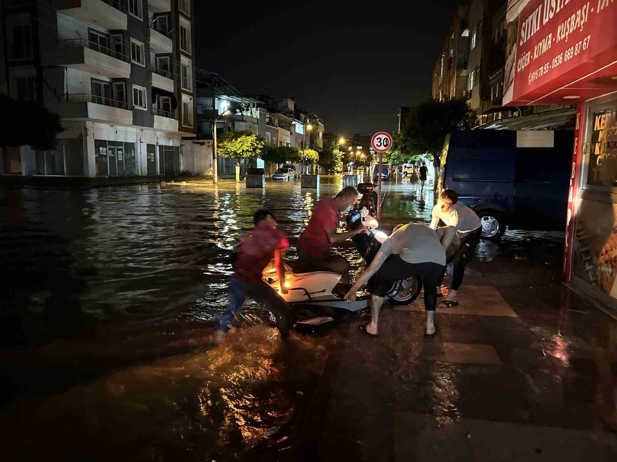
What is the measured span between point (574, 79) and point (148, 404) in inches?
214

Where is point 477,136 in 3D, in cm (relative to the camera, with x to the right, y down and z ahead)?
(402, -226, 1148)

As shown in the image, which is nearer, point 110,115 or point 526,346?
point 526,346

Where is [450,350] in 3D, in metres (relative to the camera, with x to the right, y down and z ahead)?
(1.45, 1.23, 4.95)

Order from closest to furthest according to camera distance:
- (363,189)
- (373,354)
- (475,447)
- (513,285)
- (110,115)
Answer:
(475,447)
(373,354)
(513,285)
(363,189)
(110,115)

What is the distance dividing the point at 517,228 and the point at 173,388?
9.76 meters

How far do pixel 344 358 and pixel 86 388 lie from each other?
2.34m

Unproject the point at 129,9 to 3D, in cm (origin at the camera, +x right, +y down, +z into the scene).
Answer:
(-1458, -1810, 3938)

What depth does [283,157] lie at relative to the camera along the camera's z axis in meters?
59.8

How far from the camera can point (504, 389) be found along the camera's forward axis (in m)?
4.08

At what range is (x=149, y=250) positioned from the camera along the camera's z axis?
33.7ft

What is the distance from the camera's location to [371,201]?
841 centimetres

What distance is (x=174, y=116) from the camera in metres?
47.1

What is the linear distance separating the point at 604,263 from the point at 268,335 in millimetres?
4470

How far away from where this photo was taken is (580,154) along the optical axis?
23.1 ft

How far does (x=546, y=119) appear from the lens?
12.0 metres

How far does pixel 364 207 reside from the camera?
640 cm

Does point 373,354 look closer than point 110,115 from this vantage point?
Yes

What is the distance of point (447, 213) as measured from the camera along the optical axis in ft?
20.1

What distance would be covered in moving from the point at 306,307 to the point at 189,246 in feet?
18.2

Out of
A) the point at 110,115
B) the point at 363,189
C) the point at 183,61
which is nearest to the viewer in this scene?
the point at 363,189

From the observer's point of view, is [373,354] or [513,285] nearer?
[373,354]

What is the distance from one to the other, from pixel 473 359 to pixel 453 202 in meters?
2.13
